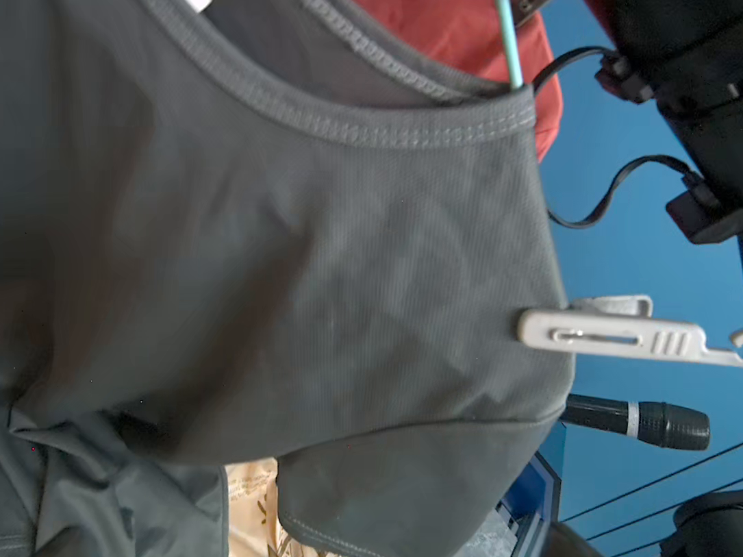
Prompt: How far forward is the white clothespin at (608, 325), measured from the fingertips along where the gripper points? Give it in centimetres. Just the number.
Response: 7.4

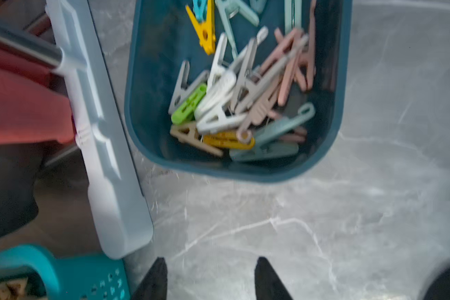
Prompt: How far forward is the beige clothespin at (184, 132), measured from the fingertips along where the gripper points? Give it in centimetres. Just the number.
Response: 15.0

